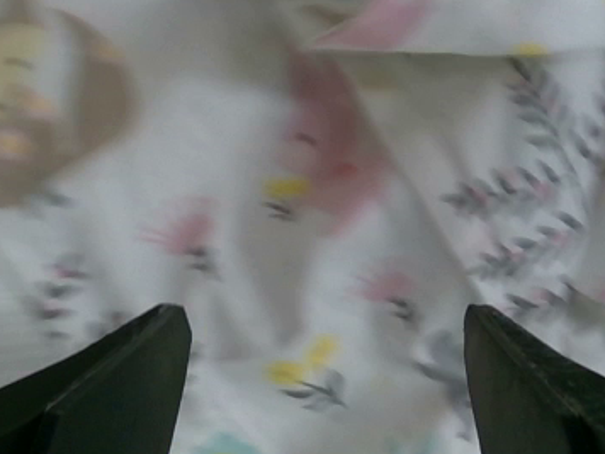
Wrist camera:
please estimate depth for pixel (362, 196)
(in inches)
10.4 in.

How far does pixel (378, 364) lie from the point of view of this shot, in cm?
27.0 cm.

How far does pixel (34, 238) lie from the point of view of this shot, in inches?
7.8 in.

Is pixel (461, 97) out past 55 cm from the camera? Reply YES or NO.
NO.

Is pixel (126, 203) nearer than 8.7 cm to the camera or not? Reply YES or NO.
NO.

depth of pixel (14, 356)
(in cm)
19.6 cm.

